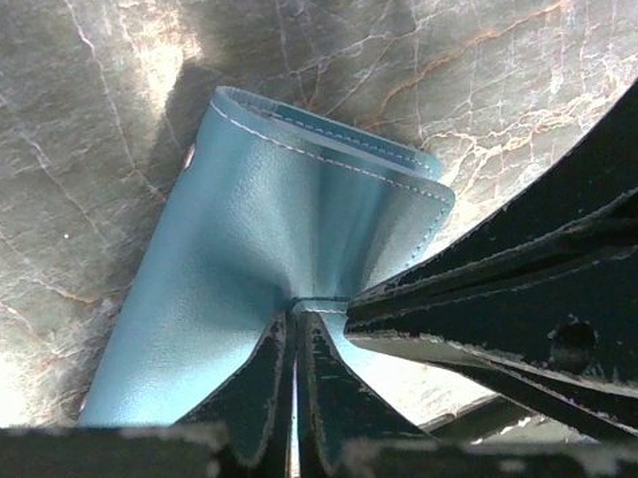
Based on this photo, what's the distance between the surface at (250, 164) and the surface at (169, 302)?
Around 1.5 inches
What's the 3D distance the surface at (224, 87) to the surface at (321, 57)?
Around 1.0 inches
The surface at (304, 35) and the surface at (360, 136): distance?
Around 1.2 inches
